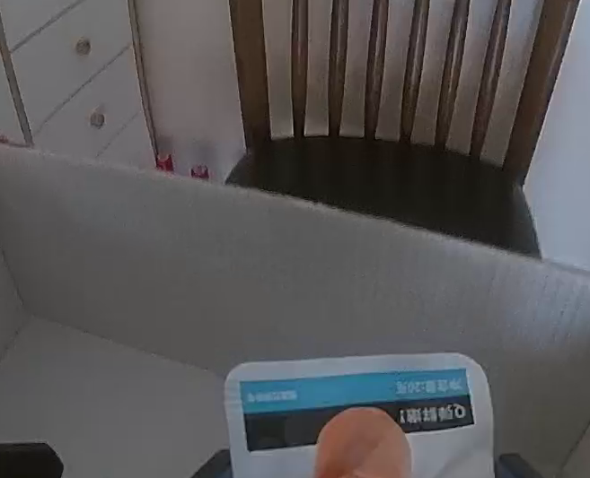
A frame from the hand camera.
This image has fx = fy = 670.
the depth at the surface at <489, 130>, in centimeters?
Looks like 93.2 cm.

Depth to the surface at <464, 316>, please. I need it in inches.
Roughly 8.6 in.

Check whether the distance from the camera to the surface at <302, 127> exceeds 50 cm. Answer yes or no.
yes

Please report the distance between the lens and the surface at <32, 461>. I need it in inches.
Around 6.2 in.

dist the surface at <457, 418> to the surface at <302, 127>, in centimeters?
My estimate is 86.4 cm.

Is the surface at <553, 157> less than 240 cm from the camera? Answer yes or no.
yes

